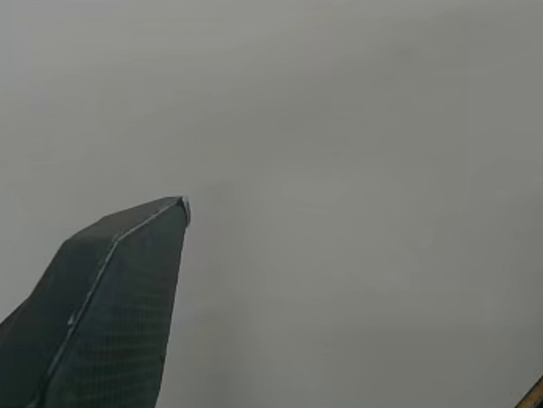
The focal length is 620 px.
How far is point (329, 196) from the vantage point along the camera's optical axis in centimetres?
11.5

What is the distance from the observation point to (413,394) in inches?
3.96

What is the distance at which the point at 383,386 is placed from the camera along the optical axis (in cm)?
10.2

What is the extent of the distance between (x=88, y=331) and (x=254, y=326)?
4.5cm

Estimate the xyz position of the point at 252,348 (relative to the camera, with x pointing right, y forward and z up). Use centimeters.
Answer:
(-0.3, 10.7, -2.4)

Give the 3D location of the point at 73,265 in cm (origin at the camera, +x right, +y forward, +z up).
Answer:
(-2.2, 7.1, -0.7)

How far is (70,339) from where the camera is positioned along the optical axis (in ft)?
0.209

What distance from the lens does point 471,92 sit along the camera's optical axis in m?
0.116

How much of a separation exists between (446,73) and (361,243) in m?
0.038

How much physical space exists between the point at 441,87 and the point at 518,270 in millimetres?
38

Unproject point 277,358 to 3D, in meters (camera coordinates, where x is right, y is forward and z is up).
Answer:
(0.001, 0.106, -0.026)

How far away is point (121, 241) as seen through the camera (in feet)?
0.245

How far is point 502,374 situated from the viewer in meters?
0.099

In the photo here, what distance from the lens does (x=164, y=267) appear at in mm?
92

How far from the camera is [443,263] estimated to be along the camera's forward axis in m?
0.107
